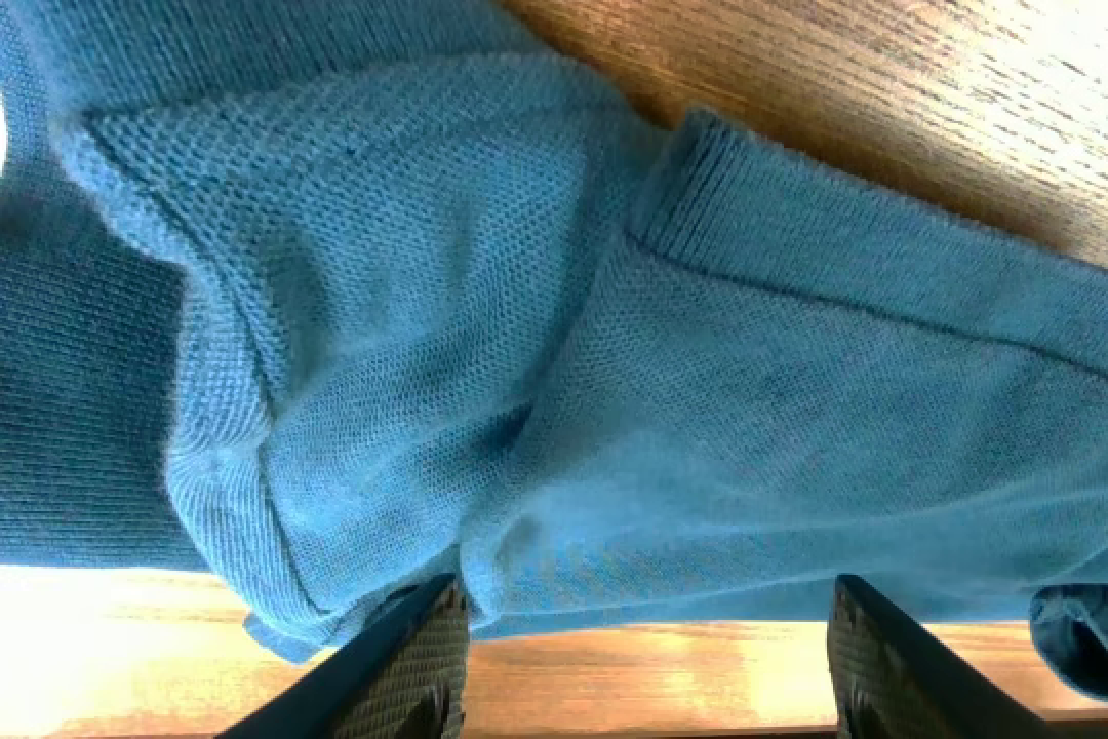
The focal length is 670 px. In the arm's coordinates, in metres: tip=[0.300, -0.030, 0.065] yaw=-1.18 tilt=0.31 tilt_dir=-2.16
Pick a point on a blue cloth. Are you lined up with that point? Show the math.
Blue cloth: pixel (604, 366)
Spot straight below the gripper: (609, 393)
Error right in the picture ≈ -0.001 m
Error up in the picture ≈ 0.006 m
Picture right, in the arm's axes = (cos(yaw), sin(yaw)) = (cos(-1.18), sin(-1.18)) = (0.381, -0.925)
Picture up, in the arm's axes = (-sin(yaw), cos(yaw)) = (0.925, 0.381)
Move = error right · picture right + error up · picture up = -0.001 · (0.381, -0.925) + 0.006 · (0.925, 0.381) = (0.005, 0.003) m
Target = tip + move = (0.300, -0.030) + (0.005, 0.003) = (0.305, -0.027) m
Length of the move = √(0.005² + 0.003²) = 0.006 m
Lined up (within 0.02 m)? 0.006 < 0.02, so yes
